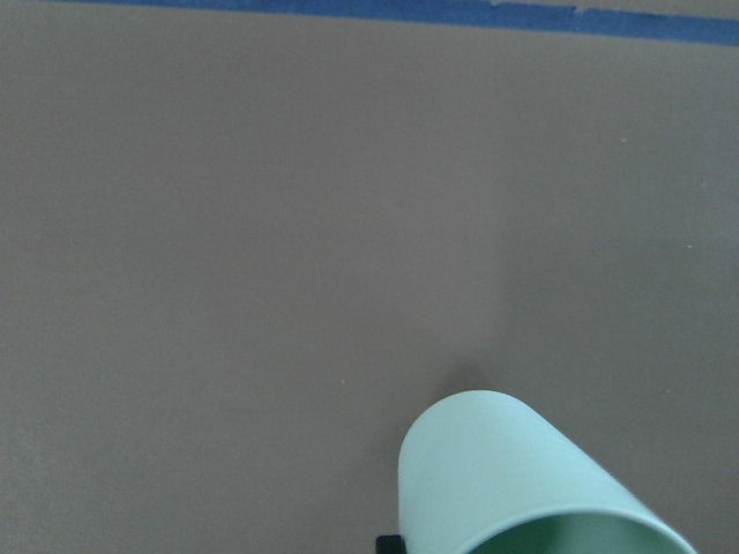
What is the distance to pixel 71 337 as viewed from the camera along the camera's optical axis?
205mm

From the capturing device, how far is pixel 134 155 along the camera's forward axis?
200 millimetres

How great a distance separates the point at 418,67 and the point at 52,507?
8.78 inches

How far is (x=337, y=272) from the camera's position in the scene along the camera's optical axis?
0.209 metres

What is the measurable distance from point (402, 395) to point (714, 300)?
0.436 feet

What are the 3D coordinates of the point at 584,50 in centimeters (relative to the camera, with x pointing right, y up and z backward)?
(8.3, 8.8, -20.6)

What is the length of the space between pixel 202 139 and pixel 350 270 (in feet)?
0.244

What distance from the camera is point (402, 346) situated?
0.213 meters

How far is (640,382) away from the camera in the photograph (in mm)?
219

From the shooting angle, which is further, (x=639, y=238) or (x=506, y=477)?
(x=639, y=238)

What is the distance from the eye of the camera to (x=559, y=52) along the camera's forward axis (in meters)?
0.205

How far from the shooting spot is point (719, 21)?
0.679ft

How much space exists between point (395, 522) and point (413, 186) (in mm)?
136

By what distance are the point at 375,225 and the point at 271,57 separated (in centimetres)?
7.4

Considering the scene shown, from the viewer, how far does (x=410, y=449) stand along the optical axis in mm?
184

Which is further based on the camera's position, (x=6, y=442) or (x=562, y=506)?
(x=6, y=442)

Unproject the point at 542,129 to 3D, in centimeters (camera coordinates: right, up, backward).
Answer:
(6.7, 5.8, -20.8)

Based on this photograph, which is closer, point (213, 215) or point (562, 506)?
point (562, 506)

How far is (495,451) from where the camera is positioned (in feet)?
0.507

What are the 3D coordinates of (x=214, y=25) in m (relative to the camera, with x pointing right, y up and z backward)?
(-0.057, 0.093, -0.197)

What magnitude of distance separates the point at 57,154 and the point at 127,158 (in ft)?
0.084
